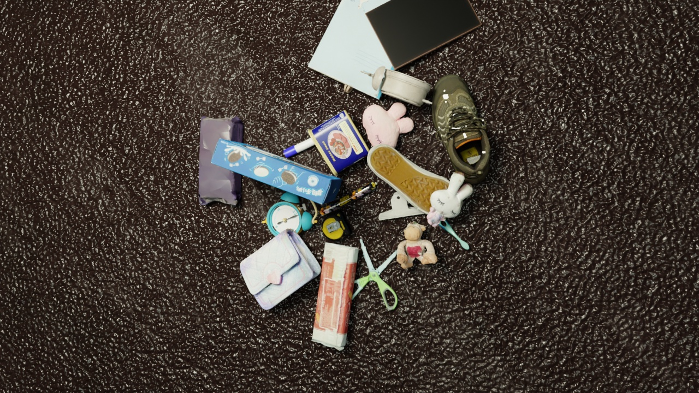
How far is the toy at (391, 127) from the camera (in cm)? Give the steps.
Edges: (362, 124), (414, 124)
True span ~ 11.3 cm
Span in pixels = 414 - 362 = 52 px
Focal length ~ 500 px
Depth = focal length * true span / span in pixels = 500 * 11.3 / 52 = 108.7 cm
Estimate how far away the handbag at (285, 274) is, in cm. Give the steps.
Edges: (248, 289), (308, 247)
True span ~ 16.2 cm
Span in pixels = sqrt((308 - 248)**2 + (289 - 247)**2) = 73 px
Depth = focal length * true span / span in pixels = 500 * 16.2 / 73 = 111.0 cm
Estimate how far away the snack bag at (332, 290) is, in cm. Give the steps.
Edges: (342, 244), (327, 346)
True span ~ 22.8 cm
Span in pixels = sqrt((342 - 327)**2 + (346 - 244)**2) = 103 px
Depth = focal length * true span / span in pixels = 500 * 22.8 / 103 = 110.7 cm
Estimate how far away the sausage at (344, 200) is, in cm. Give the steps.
Edges: (319, 213), (377, 184)
True span ~ 14.5 cm
Span in pixels = sqrt((377 - 319)**2 + (213 - 184)**2) = 65 px
Depth = focal length * true span / span in pixels = 500 * 14.5 / 65 = 111.5 cm
